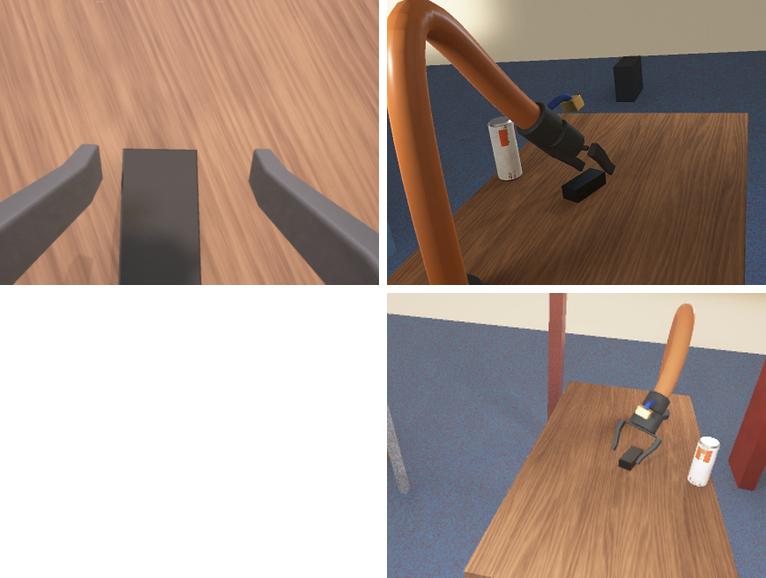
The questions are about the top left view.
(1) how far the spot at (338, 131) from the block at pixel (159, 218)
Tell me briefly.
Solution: Around 5.8 inches, point to point.
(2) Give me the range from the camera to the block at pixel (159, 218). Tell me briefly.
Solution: 5.2 inches or so.
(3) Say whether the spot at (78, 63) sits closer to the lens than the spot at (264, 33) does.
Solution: Yes.
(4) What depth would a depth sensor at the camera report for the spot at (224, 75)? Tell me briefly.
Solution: Its depth is about 7.5 inches.
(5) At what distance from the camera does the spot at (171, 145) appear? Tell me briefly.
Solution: Close to 6.7 inches.
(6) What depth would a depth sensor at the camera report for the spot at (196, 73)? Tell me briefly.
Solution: 7.3 inches, roughly.
